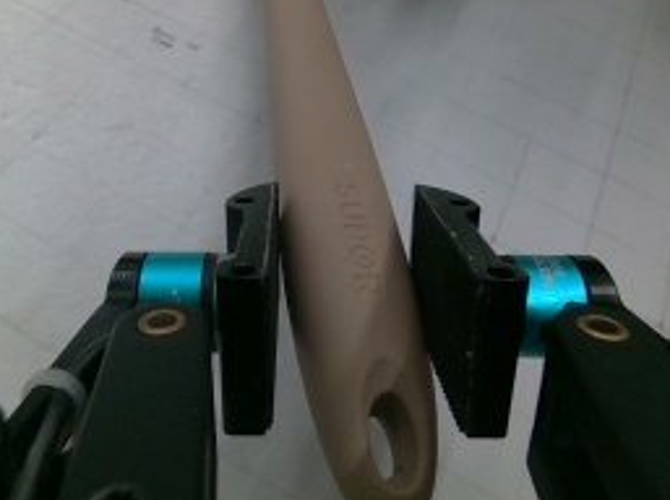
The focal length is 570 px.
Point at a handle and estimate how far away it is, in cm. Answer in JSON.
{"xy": [348, 277], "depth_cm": 8.2}
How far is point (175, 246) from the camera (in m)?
0.139
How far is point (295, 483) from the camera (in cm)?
11.6
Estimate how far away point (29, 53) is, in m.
0.163
